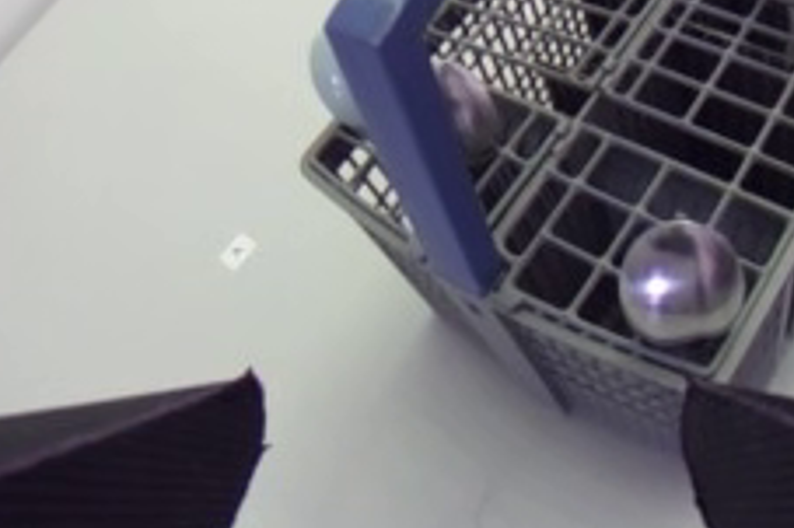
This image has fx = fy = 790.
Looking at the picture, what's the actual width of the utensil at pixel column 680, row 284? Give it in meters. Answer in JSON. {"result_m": 0.028}
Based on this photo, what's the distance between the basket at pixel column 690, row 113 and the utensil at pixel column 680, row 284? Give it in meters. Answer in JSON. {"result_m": 0.063}
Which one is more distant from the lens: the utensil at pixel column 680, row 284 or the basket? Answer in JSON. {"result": "basket"}
